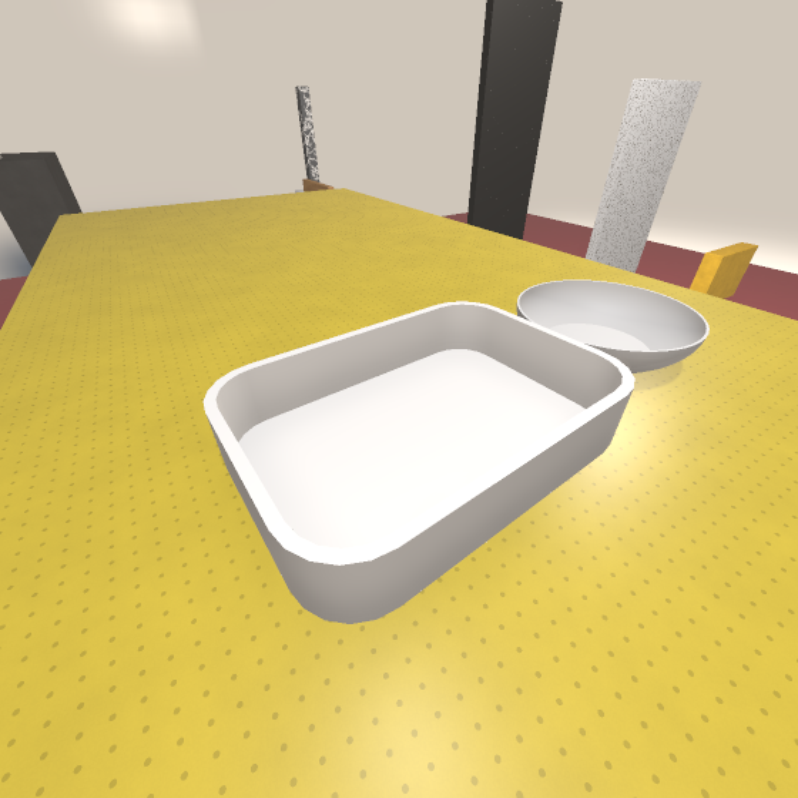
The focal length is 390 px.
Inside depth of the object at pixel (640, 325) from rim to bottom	4.0 centimeters
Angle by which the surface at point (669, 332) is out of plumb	44 degrees
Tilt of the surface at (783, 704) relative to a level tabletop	0 degrees
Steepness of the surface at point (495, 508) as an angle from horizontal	90 degrees
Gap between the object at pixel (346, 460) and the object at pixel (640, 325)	0.6 centimeters
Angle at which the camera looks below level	36 degrees
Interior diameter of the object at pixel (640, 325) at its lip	16.4 centimeters
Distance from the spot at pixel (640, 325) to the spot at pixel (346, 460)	35.3 centimeters
